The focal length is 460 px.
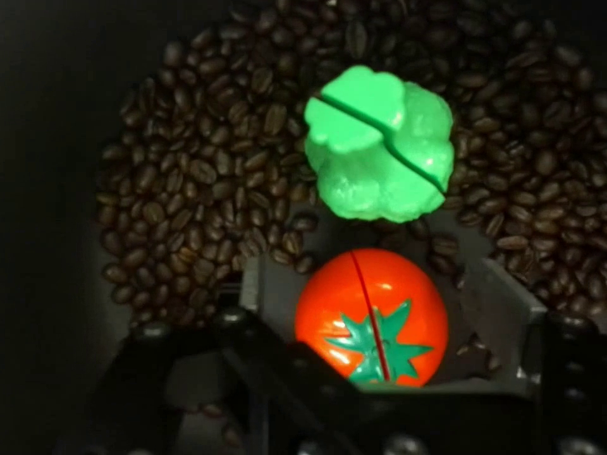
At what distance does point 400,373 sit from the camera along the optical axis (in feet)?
0.558

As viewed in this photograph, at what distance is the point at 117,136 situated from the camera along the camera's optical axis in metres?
0.185

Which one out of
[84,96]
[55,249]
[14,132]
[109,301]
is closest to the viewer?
[14,132]

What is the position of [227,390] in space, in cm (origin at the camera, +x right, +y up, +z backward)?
(-1.9, -4.1, -11.7)

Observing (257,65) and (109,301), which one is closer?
(257,65)

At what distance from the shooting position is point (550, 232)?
0.197 meters

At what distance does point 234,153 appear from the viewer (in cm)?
19.5

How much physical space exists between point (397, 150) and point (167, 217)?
0.344ft

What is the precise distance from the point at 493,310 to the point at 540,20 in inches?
4.06

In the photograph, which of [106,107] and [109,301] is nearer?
[106,107]

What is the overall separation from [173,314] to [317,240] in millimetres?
74

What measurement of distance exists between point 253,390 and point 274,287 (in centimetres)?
11.4

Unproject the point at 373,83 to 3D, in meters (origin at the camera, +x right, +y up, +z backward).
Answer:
(0.020, 0.041, -0.135)

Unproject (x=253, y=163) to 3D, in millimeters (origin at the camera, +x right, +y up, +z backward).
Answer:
(-21, 27, -192)

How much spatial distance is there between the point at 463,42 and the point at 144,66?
11.9 cm

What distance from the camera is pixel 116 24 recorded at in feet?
0.453

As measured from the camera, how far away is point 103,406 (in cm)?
8.6

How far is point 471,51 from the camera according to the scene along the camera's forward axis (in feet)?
0.578

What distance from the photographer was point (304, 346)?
0.330ft

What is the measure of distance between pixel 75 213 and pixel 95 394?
10.9cm

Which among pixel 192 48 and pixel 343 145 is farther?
pixel 192 48

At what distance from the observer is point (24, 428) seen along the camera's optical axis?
0.490 ft

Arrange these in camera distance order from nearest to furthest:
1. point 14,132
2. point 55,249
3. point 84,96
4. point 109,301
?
point 14,132 → point 84,96 → point 55,249 → point 109,301
